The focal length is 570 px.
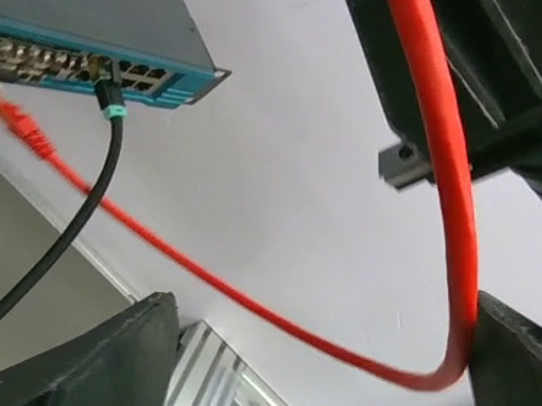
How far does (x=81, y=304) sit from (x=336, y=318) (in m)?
0.287

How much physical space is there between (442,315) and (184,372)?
0.313 m

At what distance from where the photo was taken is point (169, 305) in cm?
14.2

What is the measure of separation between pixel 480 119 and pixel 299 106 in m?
0.437

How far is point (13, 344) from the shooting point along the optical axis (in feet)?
1.753

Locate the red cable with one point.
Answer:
[444,174]

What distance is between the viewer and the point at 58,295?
0.596 metres

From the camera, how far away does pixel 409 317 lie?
64.5 cm

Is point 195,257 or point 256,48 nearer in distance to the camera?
point 256,48

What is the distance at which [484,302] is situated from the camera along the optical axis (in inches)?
5.02

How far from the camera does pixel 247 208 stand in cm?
62.0

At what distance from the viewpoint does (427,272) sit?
24.00 inches

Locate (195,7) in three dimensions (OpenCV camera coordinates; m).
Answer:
(-0.068, -0.178, 0.532)

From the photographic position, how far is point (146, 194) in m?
0.633

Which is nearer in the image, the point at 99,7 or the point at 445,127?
the point at 445,127

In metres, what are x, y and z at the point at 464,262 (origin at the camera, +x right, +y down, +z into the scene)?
(0.039, 0.012, 0.110)

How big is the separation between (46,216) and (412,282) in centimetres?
41.0

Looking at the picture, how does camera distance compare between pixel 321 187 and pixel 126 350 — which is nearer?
pixel 126 350
